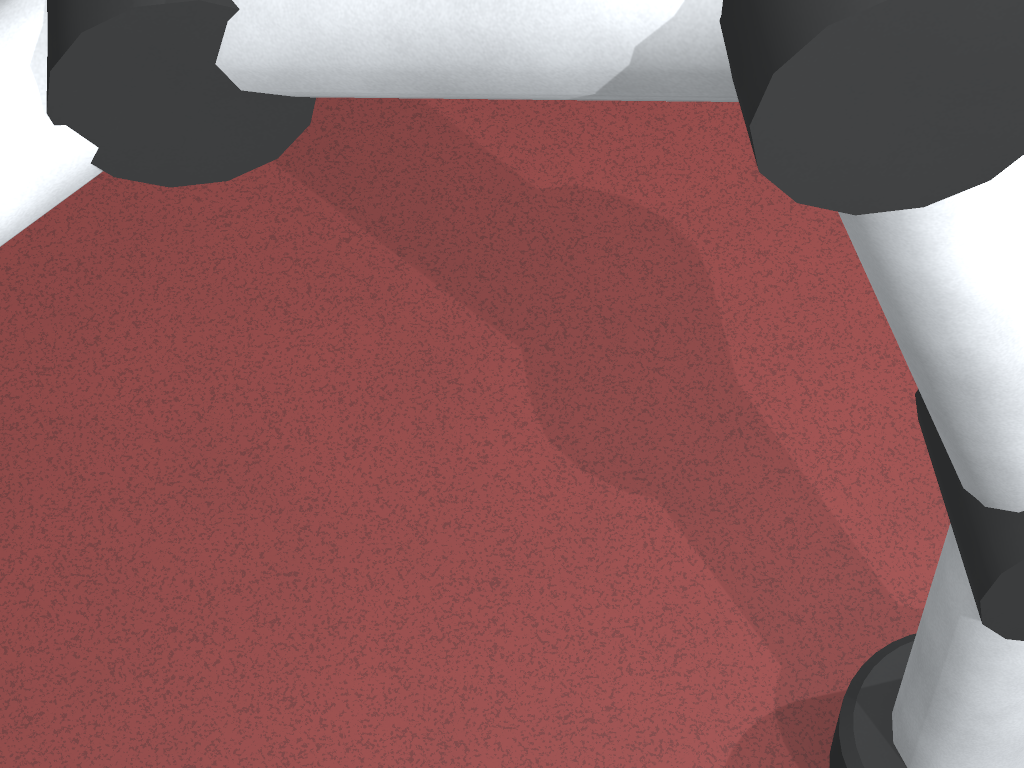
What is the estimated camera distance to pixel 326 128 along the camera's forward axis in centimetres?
87.0

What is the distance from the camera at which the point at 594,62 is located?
411 millimetres

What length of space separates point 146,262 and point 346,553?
0.153 meters

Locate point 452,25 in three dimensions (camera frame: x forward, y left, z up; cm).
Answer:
(42.2, 1.2, 7.0)

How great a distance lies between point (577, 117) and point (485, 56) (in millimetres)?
453

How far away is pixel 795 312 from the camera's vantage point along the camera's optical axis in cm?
81.6

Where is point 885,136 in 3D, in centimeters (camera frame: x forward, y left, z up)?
(38.5, -6.6, 4.4)

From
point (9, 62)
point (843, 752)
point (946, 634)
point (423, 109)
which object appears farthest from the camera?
point (423, 109)

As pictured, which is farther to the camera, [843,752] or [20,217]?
[843,752]

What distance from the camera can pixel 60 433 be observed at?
78.7 centimetres

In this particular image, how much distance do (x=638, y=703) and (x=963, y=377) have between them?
0.277 meters

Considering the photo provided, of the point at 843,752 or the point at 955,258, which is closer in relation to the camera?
the point at 955,258

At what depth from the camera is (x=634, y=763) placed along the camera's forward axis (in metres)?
0.712

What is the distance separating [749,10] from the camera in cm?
37.8

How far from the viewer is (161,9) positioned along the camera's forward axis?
0.445 meters

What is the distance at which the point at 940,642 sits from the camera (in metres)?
0.612

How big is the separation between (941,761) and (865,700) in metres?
0.039

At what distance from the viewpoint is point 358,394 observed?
2.613 feet

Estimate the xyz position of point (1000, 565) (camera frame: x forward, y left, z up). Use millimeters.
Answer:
(529, -119, -44)

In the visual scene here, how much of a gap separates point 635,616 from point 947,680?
0.149 m

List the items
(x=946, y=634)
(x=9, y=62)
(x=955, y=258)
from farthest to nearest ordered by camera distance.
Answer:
(x=946, y=634) → (x=9, y=62) → (x=955, y=258)

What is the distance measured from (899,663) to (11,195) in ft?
1.131

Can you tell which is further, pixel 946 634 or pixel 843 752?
pixel 843 752
